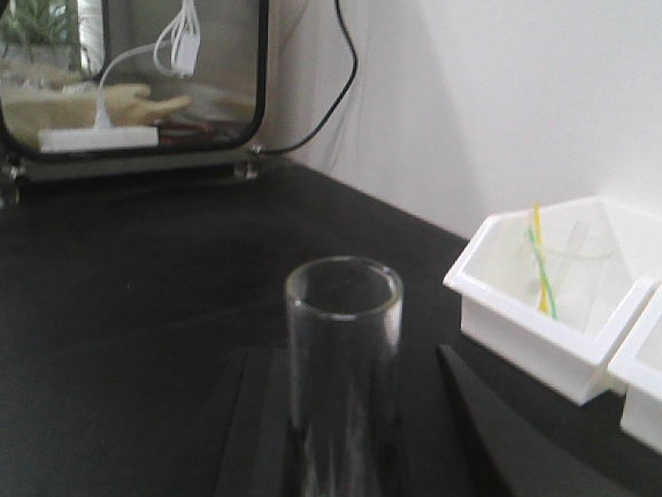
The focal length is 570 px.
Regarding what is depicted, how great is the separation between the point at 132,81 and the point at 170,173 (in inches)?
5.86

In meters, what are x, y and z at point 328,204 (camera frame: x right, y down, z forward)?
(-0.004, -0.072, 0.921)

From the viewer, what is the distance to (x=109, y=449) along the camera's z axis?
381 mm

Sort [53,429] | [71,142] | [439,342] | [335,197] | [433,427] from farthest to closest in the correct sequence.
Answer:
[335,197] > [71,142] > [439,342] > [53,429] > [433,427]

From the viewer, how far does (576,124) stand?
656mm

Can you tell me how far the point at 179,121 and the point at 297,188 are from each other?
22.0 centimetres

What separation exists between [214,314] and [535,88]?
0.47m

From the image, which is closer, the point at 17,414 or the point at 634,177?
the point at 17,414

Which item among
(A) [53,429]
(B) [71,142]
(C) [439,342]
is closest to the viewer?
(A) [53,429]

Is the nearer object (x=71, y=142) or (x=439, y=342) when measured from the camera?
(x=439, y=342)

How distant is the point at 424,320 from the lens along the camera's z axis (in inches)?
23.27

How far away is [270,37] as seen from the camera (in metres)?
0.91

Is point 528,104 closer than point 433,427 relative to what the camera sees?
No

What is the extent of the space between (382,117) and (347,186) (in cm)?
14.9

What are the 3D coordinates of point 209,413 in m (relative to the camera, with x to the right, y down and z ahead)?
(-0.020, 0.027, 0.093)

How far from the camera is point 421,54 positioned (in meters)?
0.83

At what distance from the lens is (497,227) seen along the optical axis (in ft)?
1.75

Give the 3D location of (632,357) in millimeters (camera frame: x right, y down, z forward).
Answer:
(218, 79, 413)

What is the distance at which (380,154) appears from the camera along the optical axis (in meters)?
0.93

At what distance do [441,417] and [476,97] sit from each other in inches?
28.83

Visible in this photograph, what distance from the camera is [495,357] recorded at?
53.3cm

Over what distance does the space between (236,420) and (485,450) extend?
0.04 meters

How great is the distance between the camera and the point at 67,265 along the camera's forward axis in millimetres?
624
